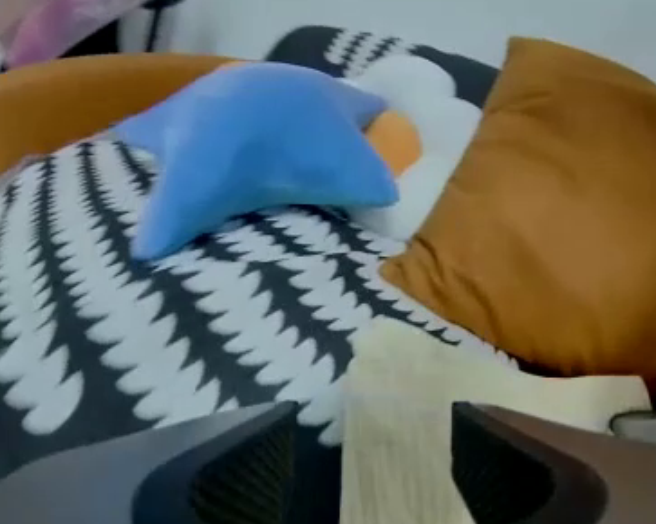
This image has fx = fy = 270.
**Could you estimate how far the surface at (x=190, y=402) is from the camera in inches? A rough figure will do. Number only.**
6

**Check whether the surface at (x=465, y=154) lies at a greater depth than the surface at (x=295, y=300). Reply YES or NO.**
YES

**What's the depth to the surface at (x=158, y=280) in inches? A rough figure will do. Number only.**
7

